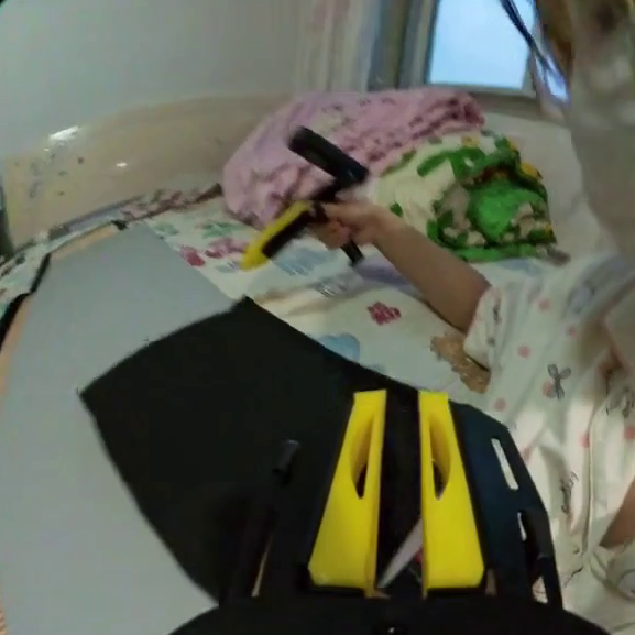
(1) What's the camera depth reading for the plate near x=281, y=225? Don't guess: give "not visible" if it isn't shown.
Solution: not visible
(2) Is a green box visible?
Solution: No.
